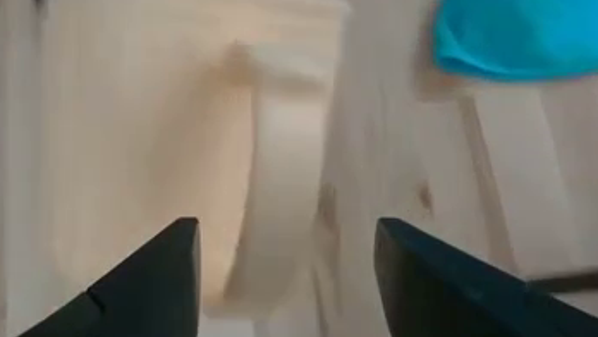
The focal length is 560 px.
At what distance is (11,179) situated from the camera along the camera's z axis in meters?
0.41

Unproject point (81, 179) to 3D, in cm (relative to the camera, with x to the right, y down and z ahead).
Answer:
(-5.4, 0.3, 13.4)

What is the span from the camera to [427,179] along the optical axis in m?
0.40

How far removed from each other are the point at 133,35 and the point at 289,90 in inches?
1.77

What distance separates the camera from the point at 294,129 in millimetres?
99

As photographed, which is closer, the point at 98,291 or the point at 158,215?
the point at 98,291

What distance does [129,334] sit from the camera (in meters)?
0.06

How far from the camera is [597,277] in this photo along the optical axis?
0.28m

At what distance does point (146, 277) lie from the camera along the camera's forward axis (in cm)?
7.6

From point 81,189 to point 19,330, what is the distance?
310mm

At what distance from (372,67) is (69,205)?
316mm

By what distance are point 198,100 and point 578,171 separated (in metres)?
0.34

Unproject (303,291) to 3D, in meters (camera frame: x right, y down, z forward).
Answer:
(0.002, 0.082, 0.384)

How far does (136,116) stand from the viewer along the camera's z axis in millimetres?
127

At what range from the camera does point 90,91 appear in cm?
12.9

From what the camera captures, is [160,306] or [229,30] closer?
[160,306]

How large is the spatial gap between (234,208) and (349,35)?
324 millimetres

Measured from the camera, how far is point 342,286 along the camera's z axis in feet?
1.26

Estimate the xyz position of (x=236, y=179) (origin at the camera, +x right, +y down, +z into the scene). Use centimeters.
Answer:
(-1.4, 0.2, 12.7)

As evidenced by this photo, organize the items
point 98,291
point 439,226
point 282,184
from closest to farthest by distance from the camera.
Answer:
point 98,291, point 282,184, point 439,226

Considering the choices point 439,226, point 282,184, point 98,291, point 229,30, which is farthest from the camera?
point 439,226

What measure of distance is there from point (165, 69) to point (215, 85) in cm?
1.2
